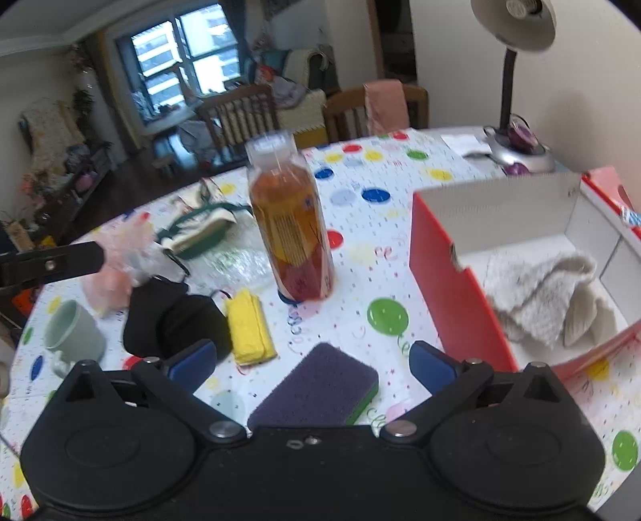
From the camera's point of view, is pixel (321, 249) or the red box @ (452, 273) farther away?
pixel (321, 249)
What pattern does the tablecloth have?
It is white with colourful dots scattered all over it.
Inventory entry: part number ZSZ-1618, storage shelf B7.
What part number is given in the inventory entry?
ZSZ-1618
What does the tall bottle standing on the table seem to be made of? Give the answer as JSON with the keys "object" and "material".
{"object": "bottle", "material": "clear plastic"}
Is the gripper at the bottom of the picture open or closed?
The gripper is open, with a wide gap between its two blue-tipped fingers.
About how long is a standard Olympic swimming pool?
An Olympic swimming pool is 50 metres long.
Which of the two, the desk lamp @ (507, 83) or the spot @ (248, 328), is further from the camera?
the desk lamp
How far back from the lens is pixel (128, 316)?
roughly 27.6 centimeters
